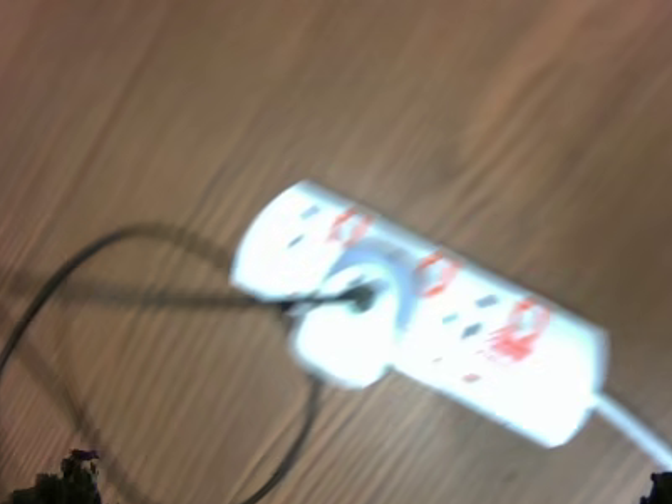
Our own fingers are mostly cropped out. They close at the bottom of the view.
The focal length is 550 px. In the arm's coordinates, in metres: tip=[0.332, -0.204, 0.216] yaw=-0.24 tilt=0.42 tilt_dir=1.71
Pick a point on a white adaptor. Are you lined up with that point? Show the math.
White adaptor: at (453, 327)
Spot straight below the gripper: (445, 350)
Gap right in the picture ≈ 0.003 m
Gap up in the picture ≈ 0.012 m
Picture right, in the arm's axes = (cos(yaw), sin(yaw)) = (cos(-0.24), sin(-0.24)) = (0.971, -0.238)
Picture up, in the arm's axes = (-sin(yaw), cos(yaw)) = (0.238, 0.971)
Move = gap right × picture right + gap up × picture up = 0.003 × (0.971, -0.238) + 0.012 × (0.238, 0.971) = (0.006, 0.011) m
Goal = tip + move = (0.332, -0.204) + (0.006, 0.011) = (0.338, -0.193) m
Distance to move = √(0.006² + 0.011²) = 0.013 m
Lined up (within 0.02 m)? 0.013 < 0.02, so yes
